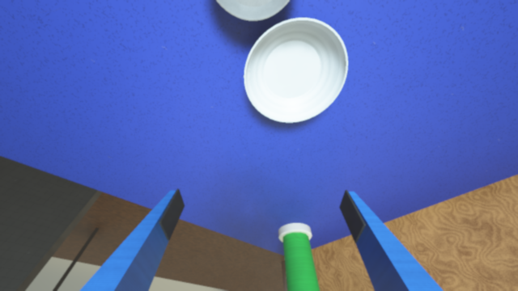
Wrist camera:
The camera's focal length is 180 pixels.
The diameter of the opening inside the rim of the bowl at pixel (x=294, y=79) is 11 cm.
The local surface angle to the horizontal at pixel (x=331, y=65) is 40 degrees.
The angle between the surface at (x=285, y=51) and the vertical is 90 degrees.
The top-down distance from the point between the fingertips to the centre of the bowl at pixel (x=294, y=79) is 4 cm.
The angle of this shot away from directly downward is 40 degrees.
